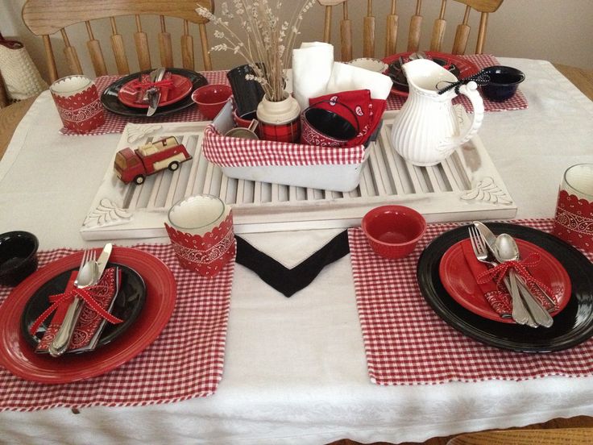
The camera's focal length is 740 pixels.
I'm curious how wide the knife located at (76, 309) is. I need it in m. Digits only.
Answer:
0.017
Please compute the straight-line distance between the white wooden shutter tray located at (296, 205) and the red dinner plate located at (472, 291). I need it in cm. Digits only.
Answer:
33.3
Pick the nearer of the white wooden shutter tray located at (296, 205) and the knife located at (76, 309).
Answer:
knife
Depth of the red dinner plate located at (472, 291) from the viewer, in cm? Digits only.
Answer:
104.5
